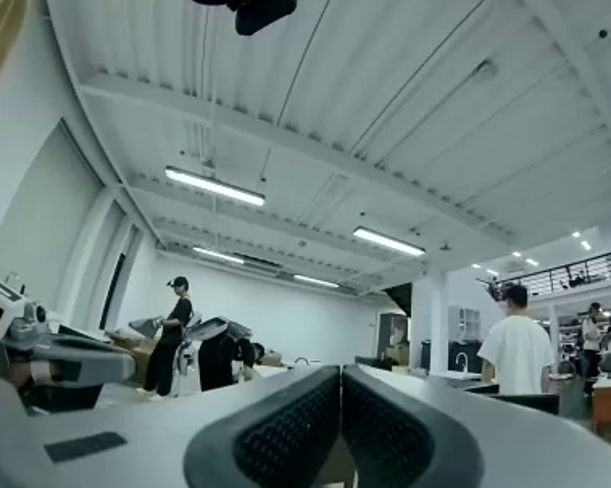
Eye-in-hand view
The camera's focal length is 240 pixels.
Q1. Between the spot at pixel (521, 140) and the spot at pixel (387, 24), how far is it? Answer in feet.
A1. 5

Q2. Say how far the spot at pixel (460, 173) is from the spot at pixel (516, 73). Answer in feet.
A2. 4

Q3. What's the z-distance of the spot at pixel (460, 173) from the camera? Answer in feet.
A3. 7

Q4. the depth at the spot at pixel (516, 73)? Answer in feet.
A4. 4

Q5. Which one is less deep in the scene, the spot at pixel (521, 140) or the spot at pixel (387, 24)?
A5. spot at pixel (387, 24)

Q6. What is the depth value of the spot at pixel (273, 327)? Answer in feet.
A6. 18

